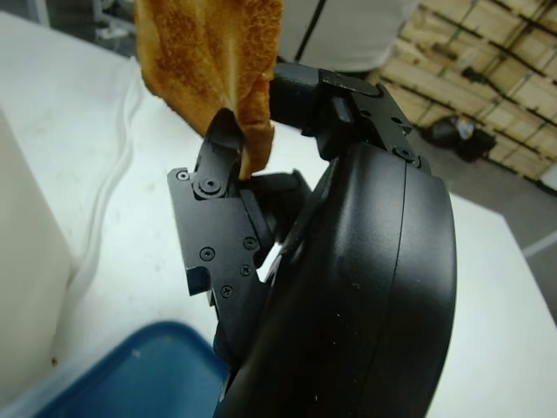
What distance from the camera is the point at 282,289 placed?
2.48 inches

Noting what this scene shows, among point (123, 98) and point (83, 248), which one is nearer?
point (83, 248)

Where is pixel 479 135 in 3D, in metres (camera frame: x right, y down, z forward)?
(2.338, -0.791, 2.926)

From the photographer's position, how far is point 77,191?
0.258m

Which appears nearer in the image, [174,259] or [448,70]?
[174,259]

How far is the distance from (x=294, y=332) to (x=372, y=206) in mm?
35

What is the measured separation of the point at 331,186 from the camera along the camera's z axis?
73mm

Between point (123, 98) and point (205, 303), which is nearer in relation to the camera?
point (205, 303)

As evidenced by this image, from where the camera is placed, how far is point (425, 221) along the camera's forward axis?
0.068m

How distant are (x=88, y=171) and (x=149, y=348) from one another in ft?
0.639

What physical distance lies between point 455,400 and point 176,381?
0.276m

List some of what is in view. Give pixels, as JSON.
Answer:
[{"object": "toast", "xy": [213, 61]}]

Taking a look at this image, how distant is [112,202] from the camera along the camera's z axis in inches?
10.35

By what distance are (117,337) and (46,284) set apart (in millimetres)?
68

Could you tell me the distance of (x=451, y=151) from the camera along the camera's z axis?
306.4cm

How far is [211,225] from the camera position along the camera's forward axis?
0.077m

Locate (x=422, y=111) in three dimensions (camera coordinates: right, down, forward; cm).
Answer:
(175.6, -108.9, 303.8)

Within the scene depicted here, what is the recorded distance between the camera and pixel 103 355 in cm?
18.4
